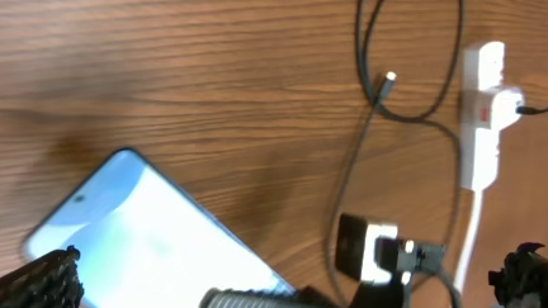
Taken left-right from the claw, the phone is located 0.06 metres left.
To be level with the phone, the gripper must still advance 0.10 metres.
